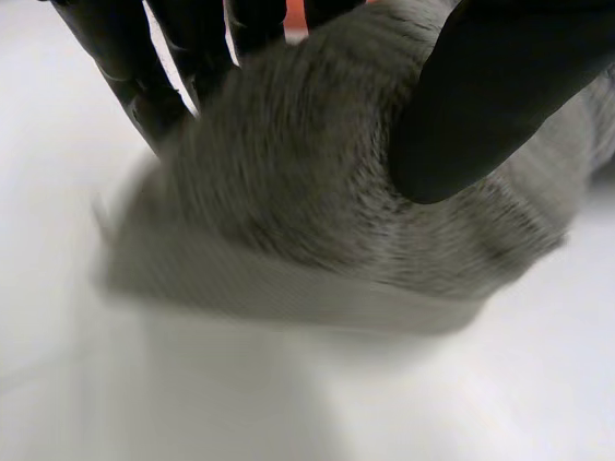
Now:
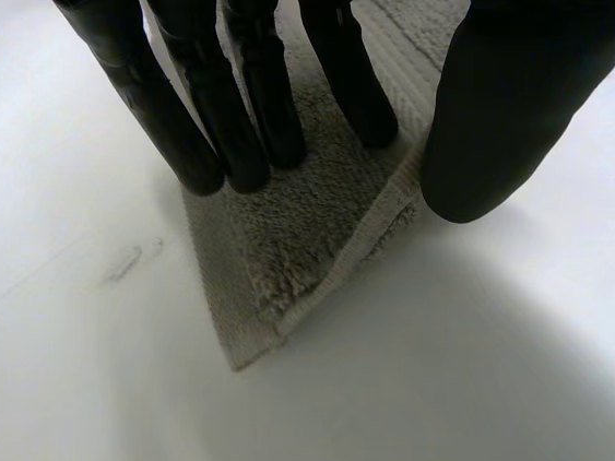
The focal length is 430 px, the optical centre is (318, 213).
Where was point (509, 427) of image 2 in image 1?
out of view
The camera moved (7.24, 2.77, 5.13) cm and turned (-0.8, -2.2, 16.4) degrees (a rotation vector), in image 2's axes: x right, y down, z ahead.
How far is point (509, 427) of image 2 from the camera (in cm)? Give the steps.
Match in image 1: out of view, so can't triangulate
Depth by eye ≈ 9.8 cm
